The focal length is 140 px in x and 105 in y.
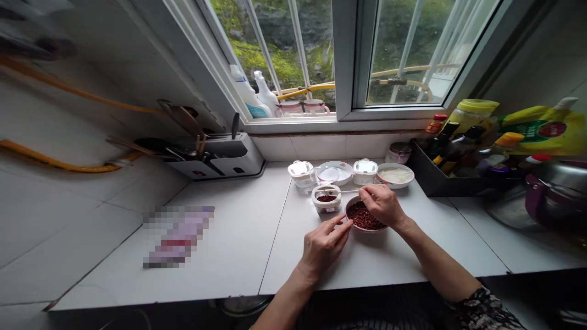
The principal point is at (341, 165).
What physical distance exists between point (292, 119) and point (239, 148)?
0.220m

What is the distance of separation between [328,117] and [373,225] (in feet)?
1.510

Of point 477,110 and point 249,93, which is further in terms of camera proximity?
point 249,93

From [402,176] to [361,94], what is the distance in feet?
1.242

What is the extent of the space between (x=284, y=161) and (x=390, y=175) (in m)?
0.432

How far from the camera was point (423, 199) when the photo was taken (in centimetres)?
44.8

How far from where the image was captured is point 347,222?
32.0cm

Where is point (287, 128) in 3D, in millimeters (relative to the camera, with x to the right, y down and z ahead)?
(-185, -170, 494)

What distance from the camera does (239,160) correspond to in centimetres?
45.5

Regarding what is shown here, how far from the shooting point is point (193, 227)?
1.240 feet

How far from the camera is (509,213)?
1.170ft

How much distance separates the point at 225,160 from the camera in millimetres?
442

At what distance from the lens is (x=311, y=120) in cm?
50.4

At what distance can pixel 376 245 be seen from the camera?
0.331 metres

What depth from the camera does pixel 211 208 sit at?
415 mm

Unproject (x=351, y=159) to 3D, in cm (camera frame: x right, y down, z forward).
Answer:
(4.3, -3.7, 60.2)

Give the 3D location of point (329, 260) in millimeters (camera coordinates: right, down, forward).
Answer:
(-23, 231, 265)

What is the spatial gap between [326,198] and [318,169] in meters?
0.137

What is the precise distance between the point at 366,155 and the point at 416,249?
431 millimetres
